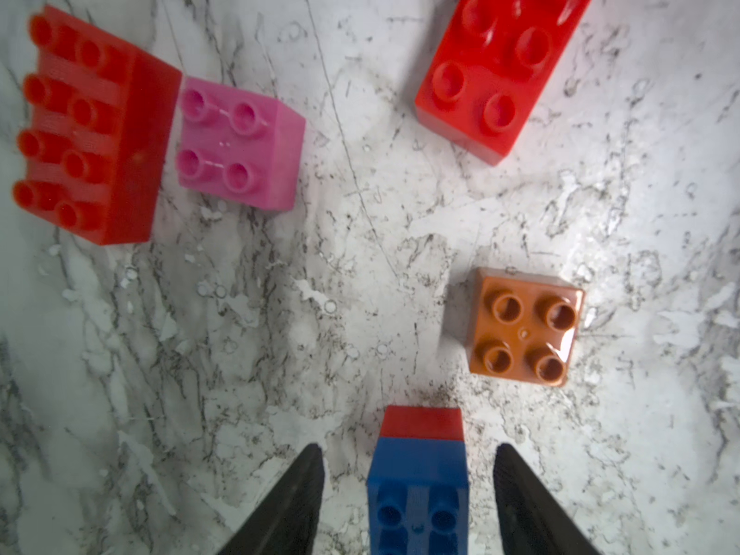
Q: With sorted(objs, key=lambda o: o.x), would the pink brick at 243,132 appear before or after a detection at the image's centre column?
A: before
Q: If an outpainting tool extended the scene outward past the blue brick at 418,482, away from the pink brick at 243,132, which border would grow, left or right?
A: right
